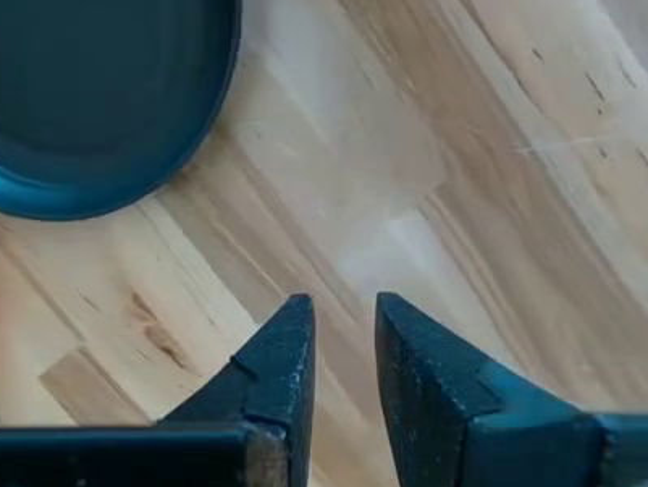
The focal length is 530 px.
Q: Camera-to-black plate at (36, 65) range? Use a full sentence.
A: The black plate at (36, 65) is at a depth of 256 mm.
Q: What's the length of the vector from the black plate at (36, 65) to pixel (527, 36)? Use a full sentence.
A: The 3D distance between the black plate at (36, 65) and pixel (527, 36) comes to 241 mm.
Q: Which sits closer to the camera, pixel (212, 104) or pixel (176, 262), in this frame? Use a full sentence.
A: Looking at pixel (212, 104) and pixel (176, 262), the camera sits closer to pixel (212, 104).
